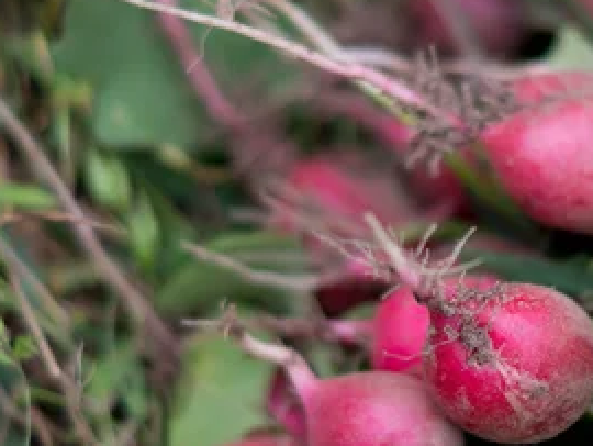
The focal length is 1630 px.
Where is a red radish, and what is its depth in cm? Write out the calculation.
Position in the image: (499, 350)
Endpoints: (370, 225), (583, 414)
Apparent size = sqrt((583 - 370)**2 + (414 - 225)**2) = 285 px
Actual size ~ 5.4 cm
Depth = focal length * actual size / apparent size = 1630 * 5.4 / 285 = 30.9 cm
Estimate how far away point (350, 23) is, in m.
0.43
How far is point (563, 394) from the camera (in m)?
0.31
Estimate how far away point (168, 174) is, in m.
0.42
